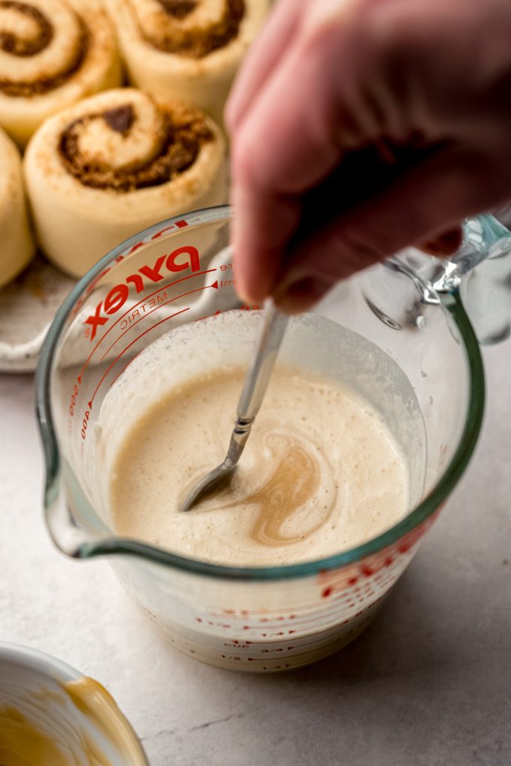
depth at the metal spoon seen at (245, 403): 351 millimeters
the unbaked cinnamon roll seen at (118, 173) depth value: 441 millimeters
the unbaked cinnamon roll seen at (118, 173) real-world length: 70 millimeters
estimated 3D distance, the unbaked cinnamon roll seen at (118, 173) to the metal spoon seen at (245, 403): 127 millimeters
